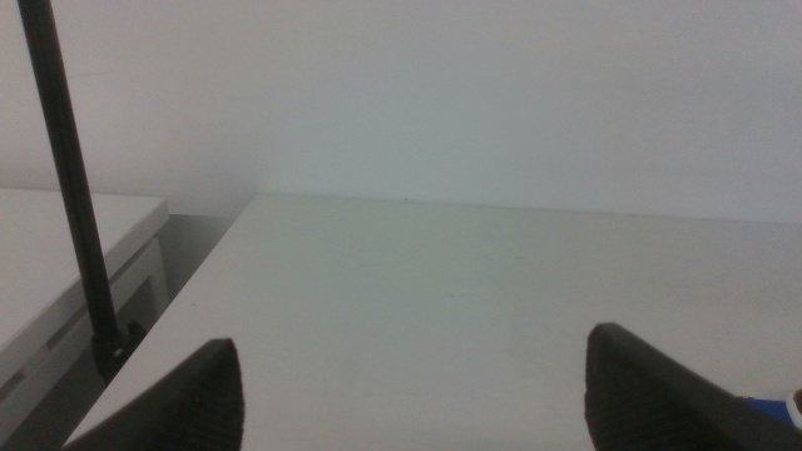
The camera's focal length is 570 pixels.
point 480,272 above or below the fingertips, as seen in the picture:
above
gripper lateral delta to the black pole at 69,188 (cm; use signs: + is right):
-25.8
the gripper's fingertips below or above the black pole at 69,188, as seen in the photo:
below
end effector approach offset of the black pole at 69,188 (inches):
12.7
